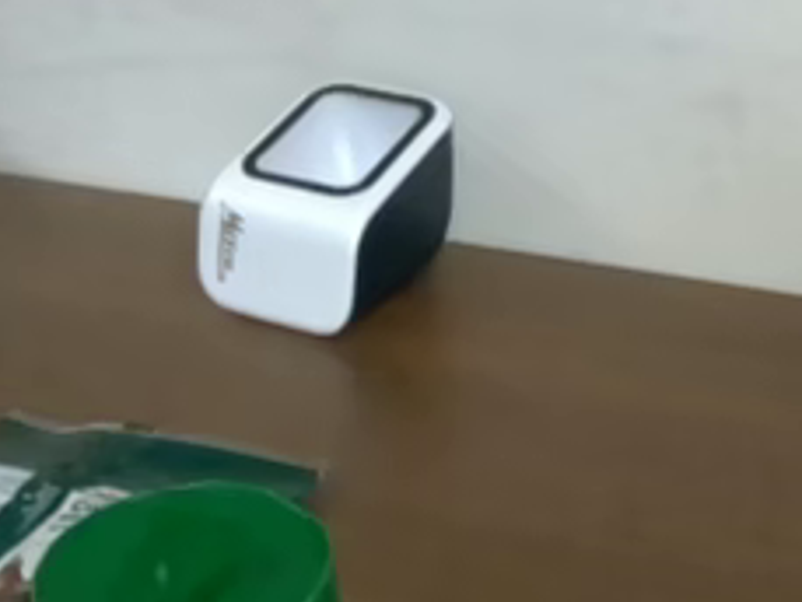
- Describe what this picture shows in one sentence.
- A white and black boxy device with a window on top sits on a brown surface against a pale wall, with a green round object and a green packet at the lower left.
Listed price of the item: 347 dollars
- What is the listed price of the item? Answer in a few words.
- 347 dollars
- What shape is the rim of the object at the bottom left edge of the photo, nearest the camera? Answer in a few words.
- Round
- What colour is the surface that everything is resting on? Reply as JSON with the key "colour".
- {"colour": "brown"}
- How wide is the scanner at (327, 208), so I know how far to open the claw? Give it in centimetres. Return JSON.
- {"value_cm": 12.3}
